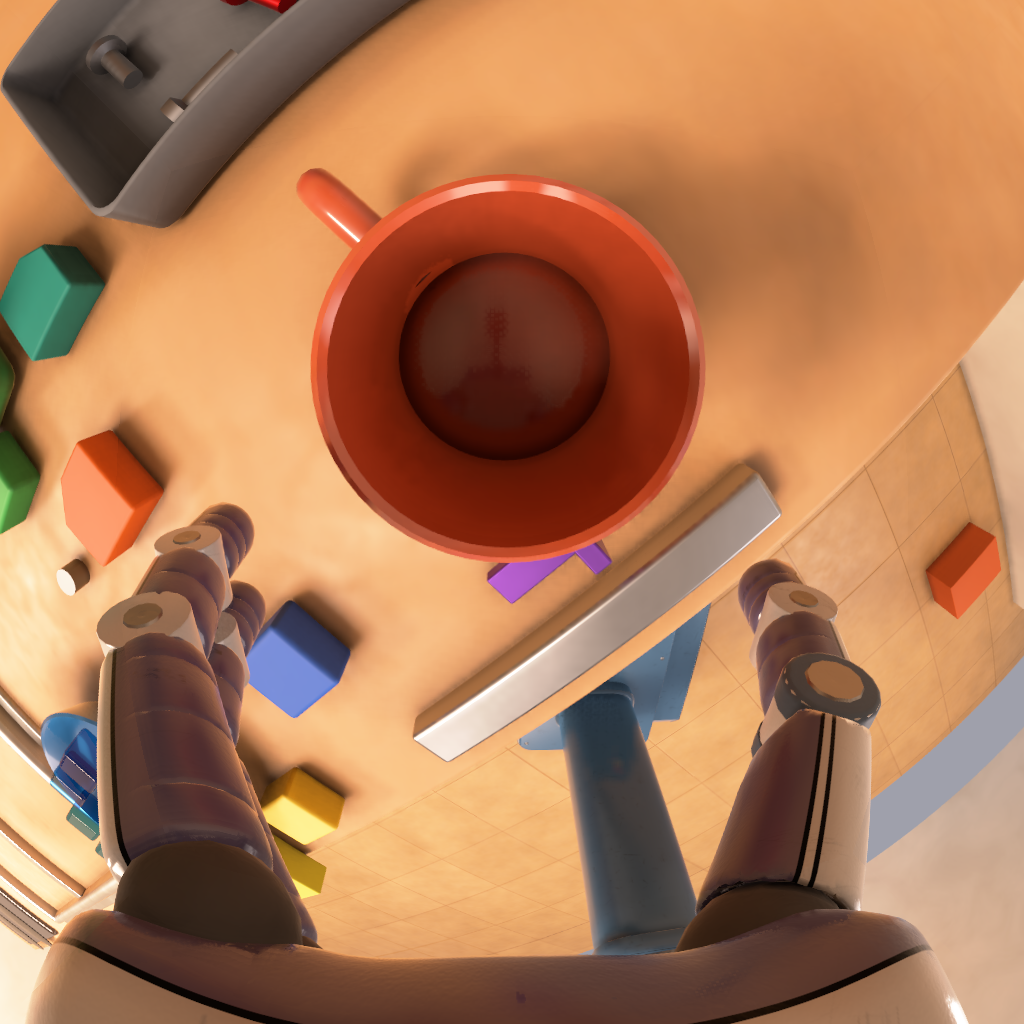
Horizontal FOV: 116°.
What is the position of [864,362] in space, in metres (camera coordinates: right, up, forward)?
(0.161, 0.068, 0.185)

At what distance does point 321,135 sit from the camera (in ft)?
0.487

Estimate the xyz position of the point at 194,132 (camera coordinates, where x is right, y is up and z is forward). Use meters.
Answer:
(-0.110, 0.131, 0.115)

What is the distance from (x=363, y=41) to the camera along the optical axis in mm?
133

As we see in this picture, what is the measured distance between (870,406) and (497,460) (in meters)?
0.176

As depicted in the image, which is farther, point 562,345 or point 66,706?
point 66,706

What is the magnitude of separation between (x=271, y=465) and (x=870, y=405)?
0.271 metres

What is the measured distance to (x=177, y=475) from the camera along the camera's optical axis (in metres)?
0.194

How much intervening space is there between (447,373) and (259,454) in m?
0.088

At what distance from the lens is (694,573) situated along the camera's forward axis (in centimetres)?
19.7

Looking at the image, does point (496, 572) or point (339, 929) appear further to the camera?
point (339, 929)

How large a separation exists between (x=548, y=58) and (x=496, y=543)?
186 mm

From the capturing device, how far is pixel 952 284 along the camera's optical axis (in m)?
0.169

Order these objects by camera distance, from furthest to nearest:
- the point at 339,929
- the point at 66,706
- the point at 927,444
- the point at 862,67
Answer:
the point at 339,929 → the point at 927,444 → the point at 66,706 → the point at 862,67

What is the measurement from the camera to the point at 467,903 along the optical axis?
6.101ft

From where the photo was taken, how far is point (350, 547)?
20.9cm

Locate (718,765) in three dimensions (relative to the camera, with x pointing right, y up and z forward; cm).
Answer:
(74.0, -90.9, 154.7)

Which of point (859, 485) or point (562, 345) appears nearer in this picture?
point (562, 345)

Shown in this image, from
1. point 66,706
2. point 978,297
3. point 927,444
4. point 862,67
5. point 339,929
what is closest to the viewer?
point 862,67

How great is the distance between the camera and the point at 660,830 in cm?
67.0

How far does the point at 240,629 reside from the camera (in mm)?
110

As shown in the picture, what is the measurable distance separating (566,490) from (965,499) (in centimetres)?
186.0

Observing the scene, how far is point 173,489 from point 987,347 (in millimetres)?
1692
